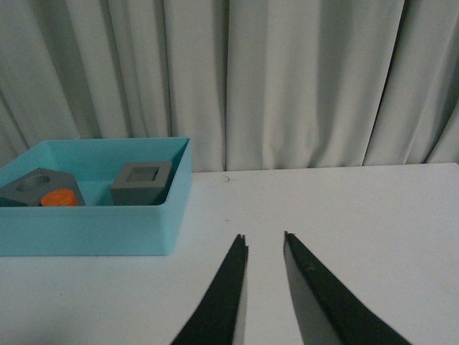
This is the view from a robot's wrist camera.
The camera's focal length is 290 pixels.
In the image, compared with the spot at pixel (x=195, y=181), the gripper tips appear lower.
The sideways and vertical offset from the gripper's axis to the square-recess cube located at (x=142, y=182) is 6.1 inches left and 7.1 inches down.
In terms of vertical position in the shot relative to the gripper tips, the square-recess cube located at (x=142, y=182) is further up.
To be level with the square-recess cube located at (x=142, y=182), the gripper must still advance 13.1 inches.
